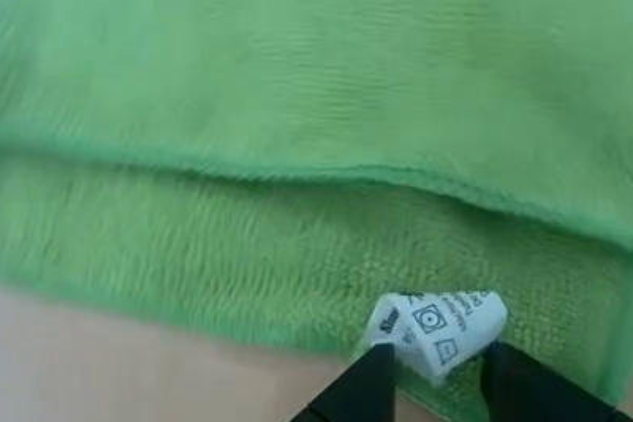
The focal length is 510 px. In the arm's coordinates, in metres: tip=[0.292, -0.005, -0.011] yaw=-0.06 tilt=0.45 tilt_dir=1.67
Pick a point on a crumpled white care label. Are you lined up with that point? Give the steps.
Crumpled white care label: pixel (435, 327)
Spot straight below the gripper: (439, 375)
Gap right in the image ≈ -0.002 m
Gap up in the image ≈ 0.010 m
Image right, in the arm's axes = (cos(yaw), sin(yaw)) = (cos(-0.06), sin(-0.06)) = (0.998, -0.060)
Image up, in the arm's axes = (-sin(yaw), cos(yaw)) = (0.060, 0.998)
Move = gap right × image right + gap up × image up = -0.002 × (0.998, -0.060) + 0.010 × (0.060, 0.998) = (-0.001, 0.010) m
New position = tip + move = (0.292, -0.005) + (-0.001, 0.010) = (0.291, 0.005) m
Distance to move = √((-0.001)² + 0.010²) = 0.010 m
Lined up (within 0.02 m)? 0.010 < 0.02, so yes
